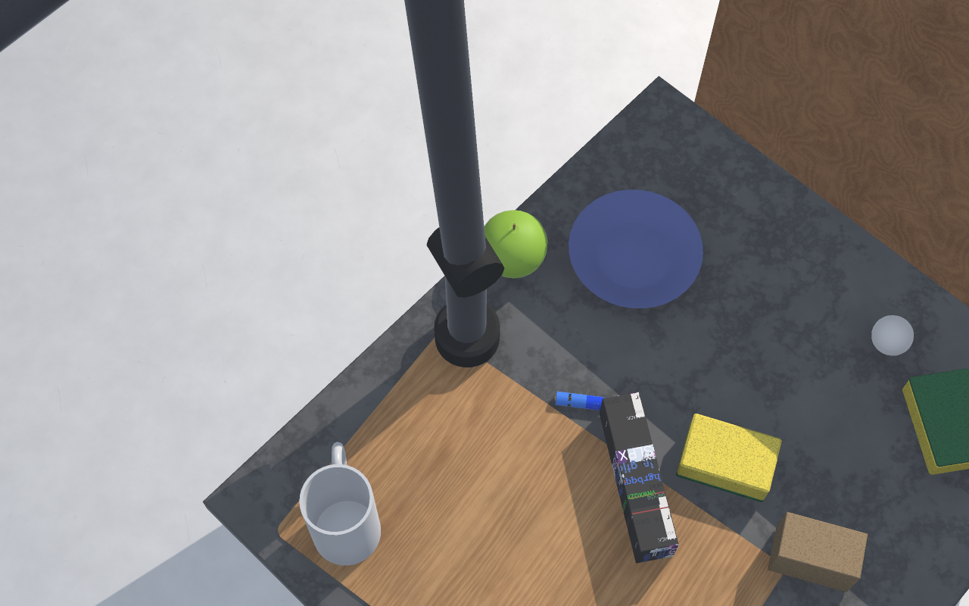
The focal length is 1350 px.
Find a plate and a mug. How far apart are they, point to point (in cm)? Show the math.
Plate: pixel (635, 248), depth ≈ 149.4 cm
Mug: pixel (341, 510), depth ≈ 136.3 cm
Gap across the image ≈ 41.0 cm
Depth gap = 149.4 - 136.3 = 13.1 cm
Distance = √(gap across the image² + depth gap²) = √(41.0² + 13.1²) = 43.0 cm
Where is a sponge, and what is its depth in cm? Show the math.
Pixel: (941, 418)
Edge pixels: (934, 374), (949, 471)
Size in the image = √((949 - 934)² + (471 - 374)²) = 98 px
Real size ≈ 10.2 cm
Distance from the camera = focal length × real size / size in the image = 1350 × 10.2 / 98 = 140.5 cm
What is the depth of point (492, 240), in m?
1.434
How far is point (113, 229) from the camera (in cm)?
222.1
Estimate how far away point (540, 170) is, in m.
2.270
